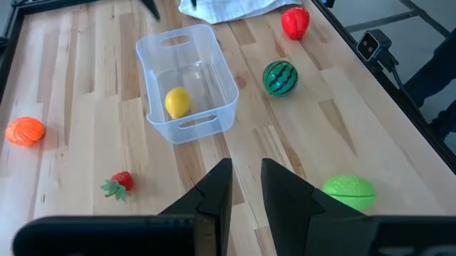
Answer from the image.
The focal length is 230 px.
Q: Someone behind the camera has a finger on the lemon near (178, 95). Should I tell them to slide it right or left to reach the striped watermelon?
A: right
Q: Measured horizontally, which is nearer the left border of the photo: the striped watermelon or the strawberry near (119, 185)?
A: the strawberry
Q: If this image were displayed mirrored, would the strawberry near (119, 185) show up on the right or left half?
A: right
